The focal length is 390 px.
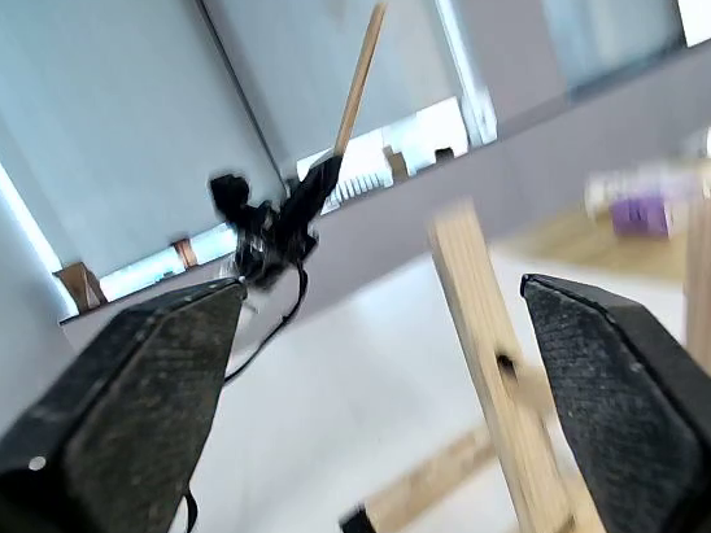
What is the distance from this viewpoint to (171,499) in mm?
69

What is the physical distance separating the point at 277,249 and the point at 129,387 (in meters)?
0.289

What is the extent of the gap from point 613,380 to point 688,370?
10 millimetres

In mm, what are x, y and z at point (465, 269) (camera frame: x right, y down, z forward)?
(64, 2, 225)

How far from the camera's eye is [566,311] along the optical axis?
0.253 ft

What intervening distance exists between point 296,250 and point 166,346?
28.6 cm

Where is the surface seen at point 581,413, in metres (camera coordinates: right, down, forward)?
(0.043, 0.028, 0.072)

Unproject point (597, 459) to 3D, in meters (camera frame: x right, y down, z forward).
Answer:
(0.043, 0.035, 0.068)

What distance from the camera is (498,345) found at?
232 millimetres

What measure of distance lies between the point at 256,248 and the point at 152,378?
28.6cm

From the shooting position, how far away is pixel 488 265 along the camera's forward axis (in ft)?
0.756

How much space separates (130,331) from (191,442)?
0.081ft

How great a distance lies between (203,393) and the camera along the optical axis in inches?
3.08

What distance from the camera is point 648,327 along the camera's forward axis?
0.203 ft

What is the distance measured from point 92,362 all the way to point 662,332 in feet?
0.292

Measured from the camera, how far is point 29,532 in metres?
0.049

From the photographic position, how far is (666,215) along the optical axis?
0.641m

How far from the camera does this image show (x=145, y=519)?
0.063 metres
